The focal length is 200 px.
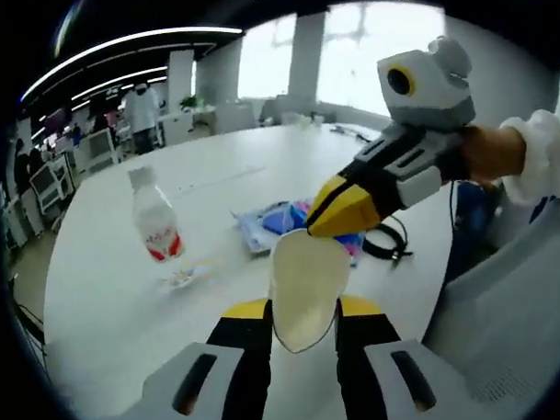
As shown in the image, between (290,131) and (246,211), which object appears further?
(290,131)

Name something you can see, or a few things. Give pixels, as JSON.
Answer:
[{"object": "bright windows", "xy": [351, 54]}, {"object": "white coat", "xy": [142, 113]}]

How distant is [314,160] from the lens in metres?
0.70

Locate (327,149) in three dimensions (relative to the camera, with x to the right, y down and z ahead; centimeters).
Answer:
(21.9, -28.4, 85.8)

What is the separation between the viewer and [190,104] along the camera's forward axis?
2.87 m

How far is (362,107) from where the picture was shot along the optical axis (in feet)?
7.22

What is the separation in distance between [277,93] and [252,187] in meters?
3.42

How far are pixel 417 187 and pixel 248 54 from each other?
475.5 cm

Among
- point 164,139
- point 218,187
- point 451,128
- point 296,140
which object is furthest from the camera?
point 164,139

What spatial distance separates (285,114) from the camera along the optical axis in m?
2.11

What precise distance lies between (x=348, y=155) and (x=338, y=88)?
7.271ft

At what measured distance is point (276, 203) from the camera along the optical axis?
426mm

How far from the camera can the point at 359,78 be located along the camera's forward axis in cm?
204.2

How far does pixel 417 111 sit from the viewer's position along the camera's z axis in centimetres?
10.7

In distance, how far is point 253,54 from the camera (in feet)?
10.47

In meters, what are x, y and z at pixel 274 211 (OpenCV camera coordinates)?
(-0.011, 0.004, 0.396)

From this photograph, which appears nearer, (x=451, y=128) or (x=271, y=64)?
(x=451, y=128)

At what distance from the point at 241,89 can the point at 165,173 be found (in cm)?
423.9
